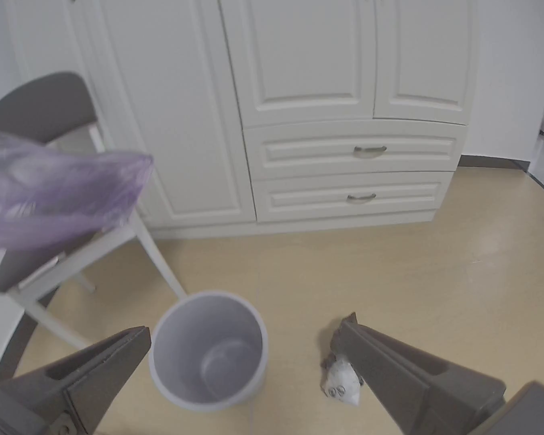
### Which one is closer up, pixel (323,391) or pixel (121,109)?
pixel (323,391)

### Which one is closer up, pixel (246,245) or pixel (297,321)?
pixel (297,321)

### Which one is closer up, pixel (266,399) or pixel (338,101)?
pixel (266,399)

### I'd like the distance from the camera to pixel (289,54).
about 0.468m

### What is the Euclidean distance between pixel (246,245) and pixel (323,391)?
about 0.577m

